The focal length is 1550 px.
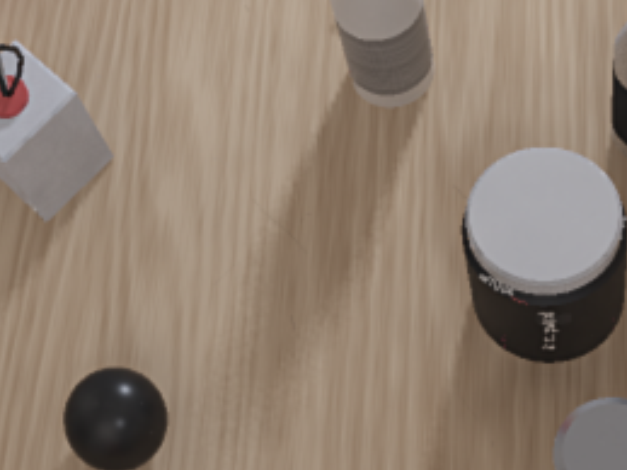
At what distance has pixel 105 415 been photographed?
0.83m

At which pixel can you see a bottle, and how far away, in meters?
(381, 18), 0.852 meters

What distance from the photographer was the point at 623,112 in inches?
33.94

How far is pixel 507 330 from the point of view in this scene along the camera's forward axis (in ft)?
2.73

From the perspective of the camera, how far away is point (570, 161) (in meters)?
0.79

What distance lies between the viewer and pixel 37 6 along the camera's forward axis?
1011mm

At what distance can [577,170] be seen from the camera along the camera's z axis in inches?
30.89

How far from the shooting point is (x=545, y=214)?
0.78 meters

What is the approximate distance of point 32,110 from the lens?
877 mm
